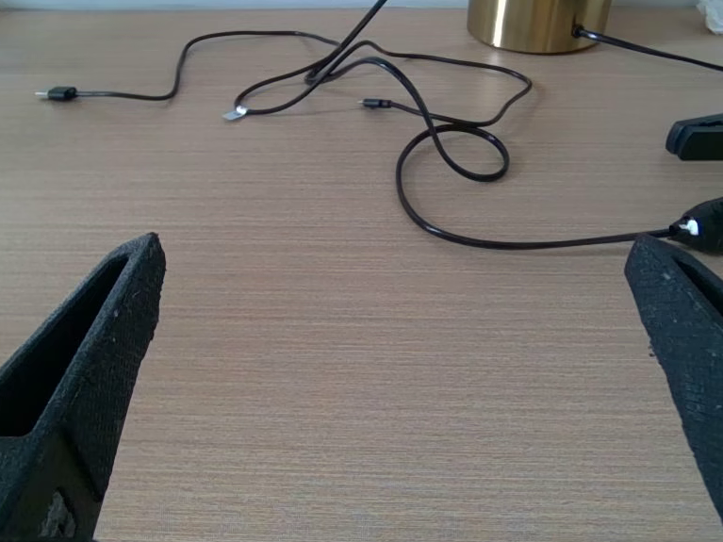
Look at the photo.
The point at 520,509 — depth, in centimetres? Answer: 22.0cm.
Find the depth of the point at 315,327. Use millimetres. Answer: 286mm.
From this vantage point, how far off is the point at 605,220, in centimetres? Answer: 34.7cm.
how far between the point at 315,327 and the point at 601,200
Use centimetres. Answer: 19.2cm.
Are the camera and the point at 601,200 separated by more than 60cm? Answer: No.
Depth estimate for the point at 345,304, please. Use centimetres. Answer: 29.8cm.
